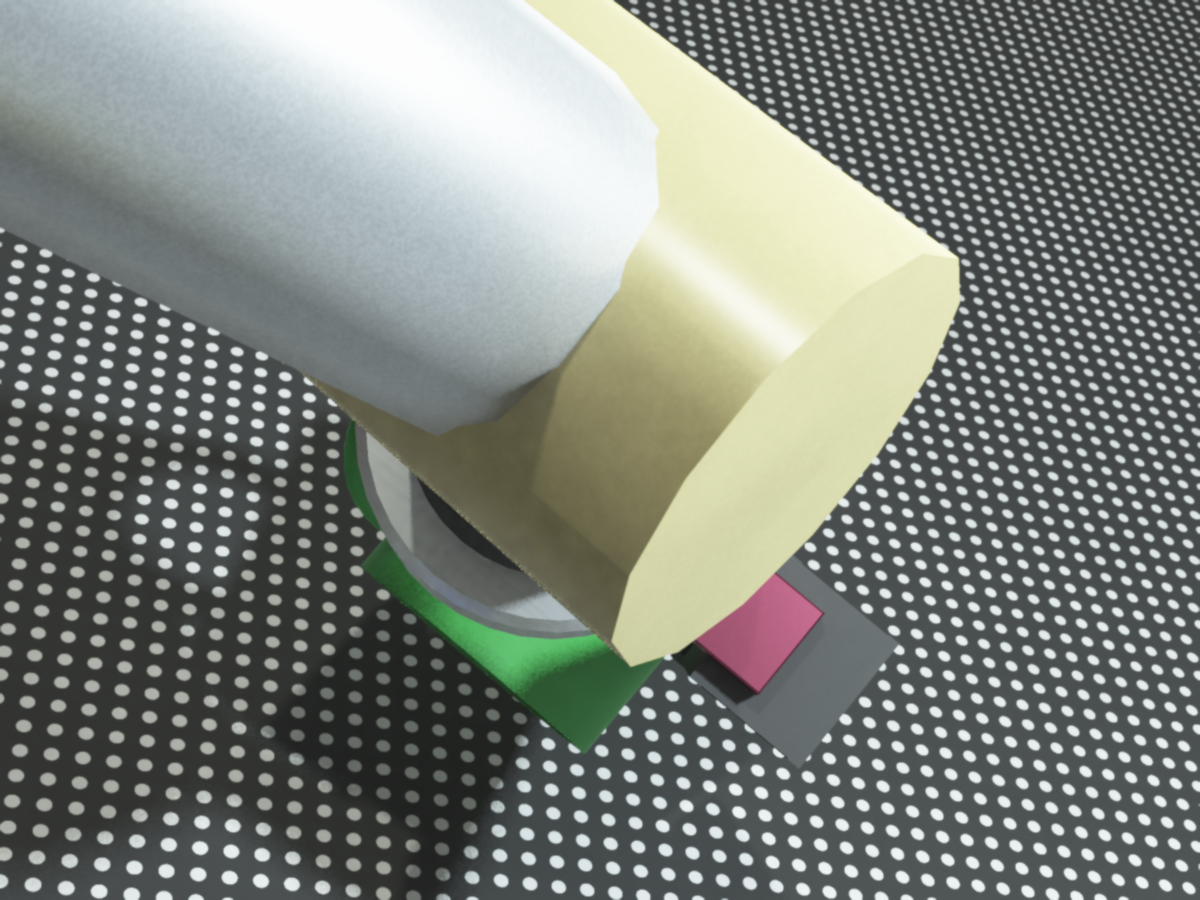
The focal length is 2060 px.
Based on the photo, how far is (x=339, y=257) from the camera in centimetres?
21.3

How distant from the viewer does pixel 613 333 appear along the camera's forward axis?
24.0 cm

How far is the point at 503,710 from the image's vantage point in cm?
61.4

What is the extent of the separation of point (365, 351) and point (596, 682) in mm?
309

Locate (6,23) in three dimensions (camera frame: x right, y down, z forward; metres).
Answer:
(-0.051, -0.036, 0.176)

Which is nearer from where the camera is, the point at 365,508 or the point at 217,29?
the point at 217,29

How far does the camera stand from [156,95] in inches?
7.42

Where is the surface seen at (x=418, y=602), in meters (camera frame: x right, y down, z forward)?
(-0.046, 0.039, 0.521)

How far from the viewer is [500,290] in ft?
0.750

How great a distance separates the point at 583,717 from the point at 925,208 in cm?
41.9

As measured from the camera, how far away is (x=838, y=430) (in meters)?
0.270

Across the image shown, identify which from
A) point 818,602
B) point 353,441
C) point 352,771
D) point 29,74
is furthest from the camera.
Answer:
point 352,771

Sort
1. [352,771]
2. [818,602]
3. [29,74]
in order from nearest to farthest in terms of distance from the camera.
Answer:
[29,74] < [818,602] < [352,771]

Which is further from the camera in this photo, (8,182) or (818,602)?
(818,602)

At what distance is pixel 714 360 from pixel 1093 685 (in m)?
0.498

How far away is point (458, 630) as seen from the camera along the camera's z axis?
51.6 cm

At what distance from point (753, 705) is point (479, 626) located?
9.9 cm

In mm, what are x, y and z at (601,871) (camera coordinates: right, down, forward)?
(0, 119, 583)

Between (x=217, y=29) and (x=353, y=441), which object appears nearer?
(x=217, y=29)

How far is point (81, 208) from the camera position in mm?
196

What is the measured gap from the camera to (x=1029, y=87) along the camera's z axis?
0.989 m

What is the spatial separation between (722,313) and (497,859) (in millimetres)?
365

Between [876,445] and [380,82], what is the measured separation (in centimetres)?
11.1
